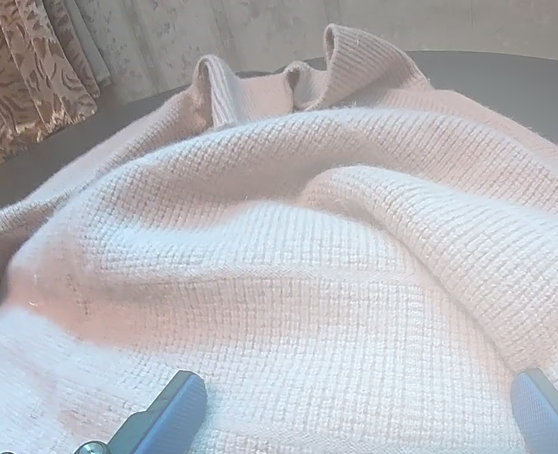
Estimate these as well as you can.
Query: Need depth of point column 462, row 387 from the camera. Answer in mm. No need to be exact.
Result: 91mm
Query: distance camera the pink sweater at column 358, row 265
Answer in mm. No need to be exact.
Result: 121mm
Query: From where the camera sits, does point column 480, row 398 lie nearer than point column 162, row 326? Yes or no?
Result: yes
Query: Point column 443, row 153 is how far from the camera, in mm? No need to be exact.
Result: 138mm
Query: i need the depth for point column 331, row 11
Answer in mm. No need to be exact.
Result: 456mm
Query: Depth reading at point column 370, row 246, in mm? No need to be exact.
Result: 126mm
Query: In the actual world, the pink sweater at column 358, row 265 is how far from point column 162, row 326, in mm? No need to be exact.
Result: 79mm
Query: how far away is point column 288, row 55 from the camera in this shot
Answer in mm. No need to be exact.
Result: 525mm
